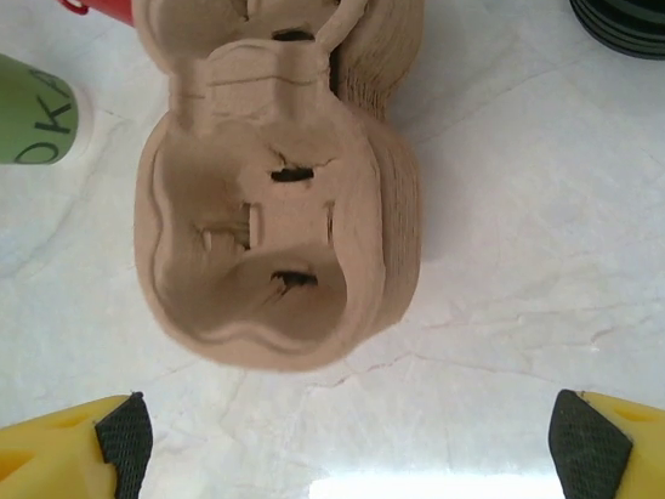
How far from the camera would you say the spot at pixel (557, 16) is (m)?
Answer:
I'd say 0.224 m.
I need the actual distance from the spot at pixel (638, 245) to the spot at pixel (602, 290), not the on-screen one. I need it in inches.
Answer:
Around 1.0 in.
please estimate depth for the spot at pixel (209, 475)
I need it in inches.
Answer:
12.7 in, roughly.
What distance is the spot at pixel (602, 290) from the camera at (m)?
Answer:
It's roughly 0.221 m from the lens.
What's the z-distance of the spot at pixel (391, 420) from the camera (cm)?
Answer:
It's 26.8 cm away.
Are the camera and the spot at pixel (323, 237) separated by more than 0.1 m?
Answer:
Yes.
